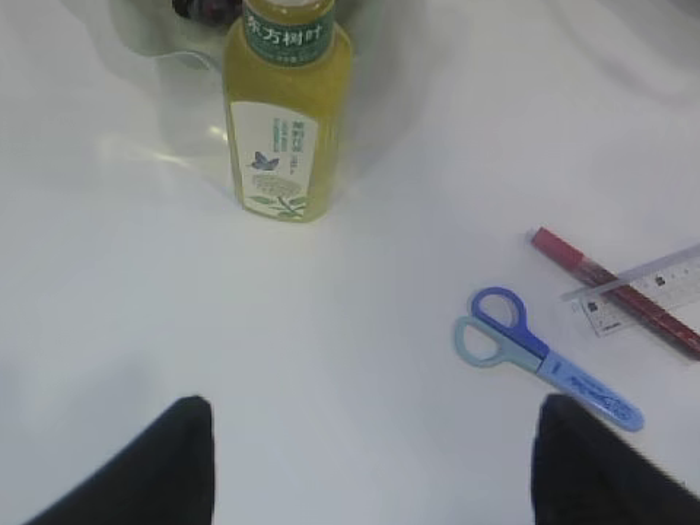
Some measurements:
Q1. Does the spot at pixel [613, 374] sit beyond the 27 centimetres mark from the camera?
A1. yes

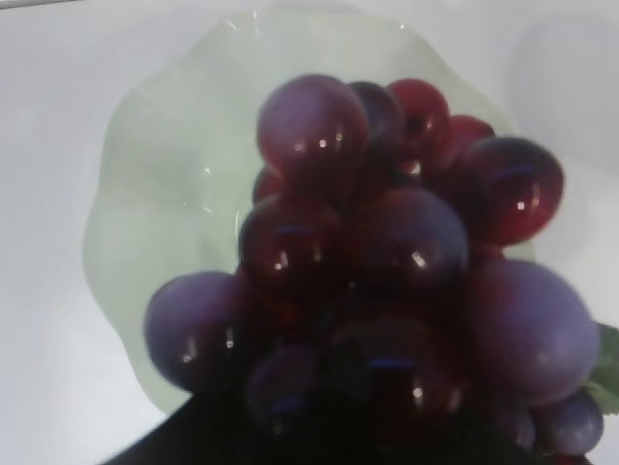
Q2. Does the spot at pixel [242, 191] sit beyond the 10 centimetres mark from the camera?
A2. yes

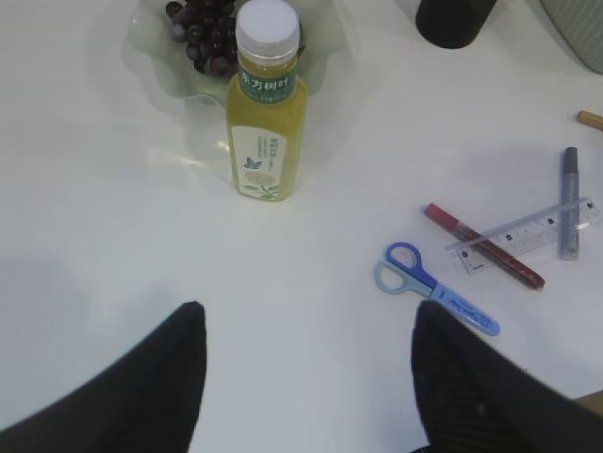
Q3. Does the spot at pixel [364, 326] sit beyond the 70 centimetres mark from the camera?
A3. no

